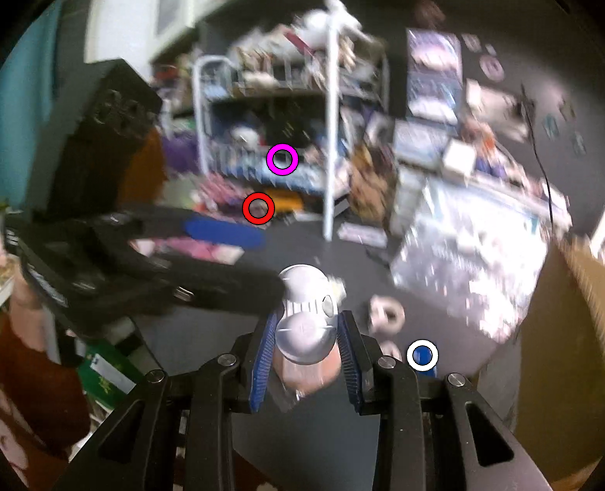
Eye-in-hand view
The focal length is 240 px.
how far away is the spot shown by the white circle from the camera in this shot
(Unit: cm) 20.7
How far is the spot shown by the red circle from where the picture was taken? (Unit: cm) 46.6
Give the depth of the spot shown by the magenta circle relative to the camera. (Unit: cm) 41.0
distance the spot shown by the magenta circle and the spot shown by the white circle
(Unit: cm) 37.2
